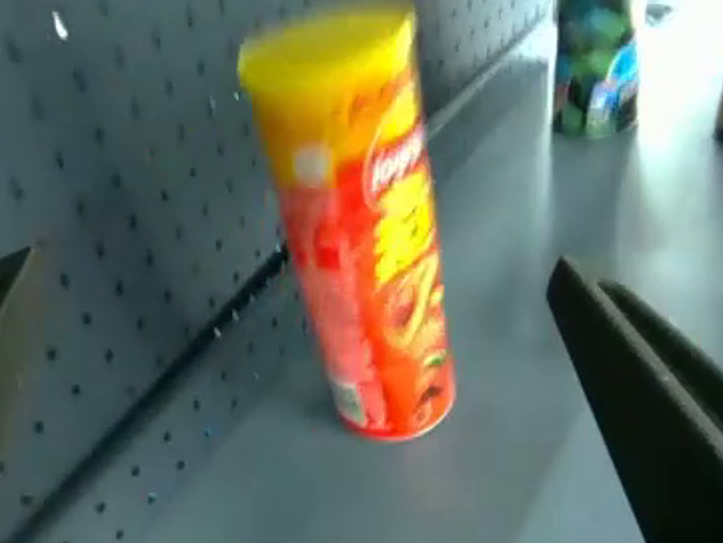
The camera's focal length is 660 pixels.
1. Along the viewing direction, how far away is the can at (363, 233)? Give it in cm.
Approximately 26.3 cm.
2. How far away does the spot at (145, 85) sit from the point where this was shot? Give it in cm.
It's about 25.9 cm away.
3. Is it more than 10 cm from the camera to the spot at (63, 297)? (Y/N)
Y.
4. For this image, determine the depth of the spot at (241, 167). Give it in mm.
Maybe 316 mm.
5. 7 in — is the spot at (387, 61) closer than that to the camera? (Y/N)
N.
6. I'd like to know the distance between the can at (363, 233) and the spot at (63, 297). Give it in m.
The distance is about 0.119 m.
